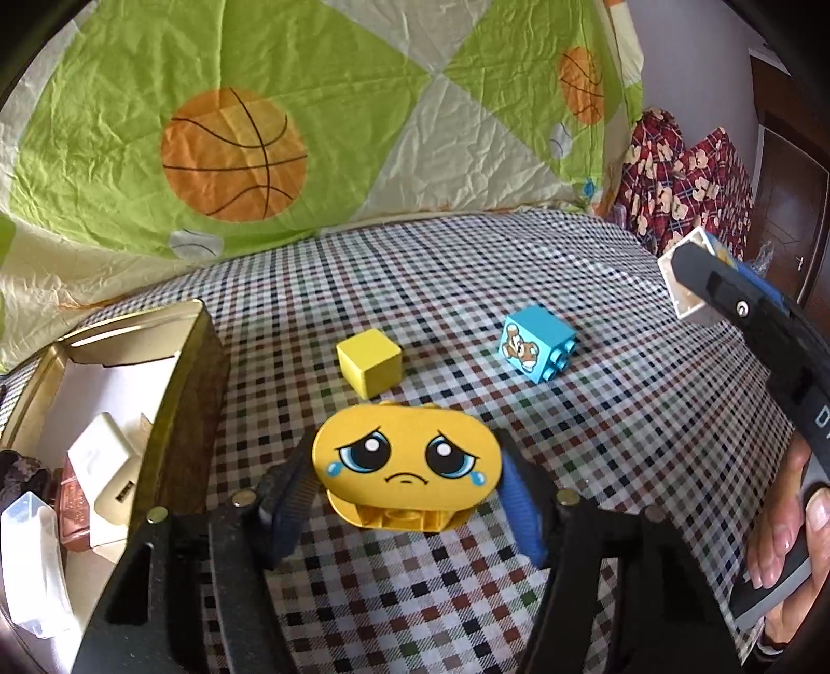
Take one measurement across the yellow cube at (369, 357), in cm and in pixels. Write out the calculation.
Physical size ≈ 3.9 cm
Edge pixels: (357, 333), (386, 391)
Apparent size = √((386 − 357)² + (391 − 333)²) = 65 px
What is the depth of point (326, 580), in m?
0.107
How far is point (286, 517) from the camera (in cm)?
7.3
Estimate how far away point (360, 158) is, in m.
0.307
